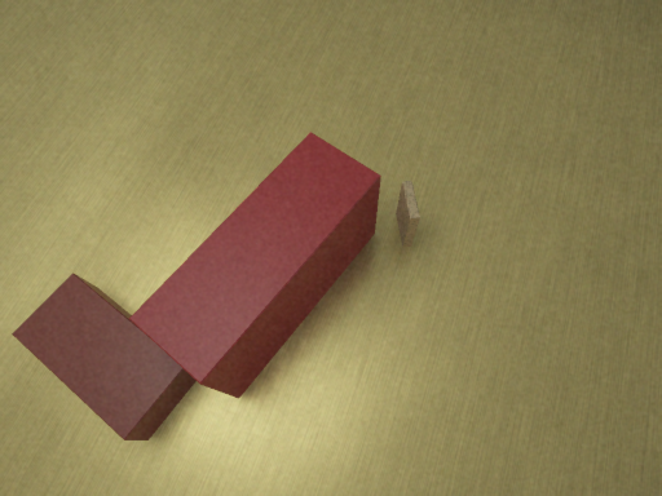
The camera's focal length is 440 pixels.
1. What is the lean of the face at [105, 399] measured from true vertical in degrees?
90
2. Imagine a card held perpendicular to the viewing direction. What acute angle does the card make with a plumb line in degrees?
66
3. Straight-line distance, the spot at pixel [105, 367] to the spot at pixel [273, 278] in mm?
146
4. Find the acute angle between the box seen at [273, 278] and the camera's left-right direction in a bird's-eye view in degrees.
52
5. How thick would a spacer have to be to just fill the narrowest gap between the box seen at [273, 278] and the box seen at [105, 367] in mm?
4
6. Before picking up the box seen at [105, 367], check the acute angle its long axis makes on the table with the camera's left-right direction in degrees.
36
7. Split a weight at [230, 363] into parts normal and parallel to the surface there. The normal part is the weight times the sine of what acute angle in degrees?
0
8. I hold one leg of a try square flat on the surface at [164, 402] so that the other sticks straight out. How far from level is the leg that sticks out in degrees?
1
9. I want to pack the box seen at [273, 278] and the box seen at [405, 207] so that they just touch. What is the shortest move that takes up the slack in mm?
22
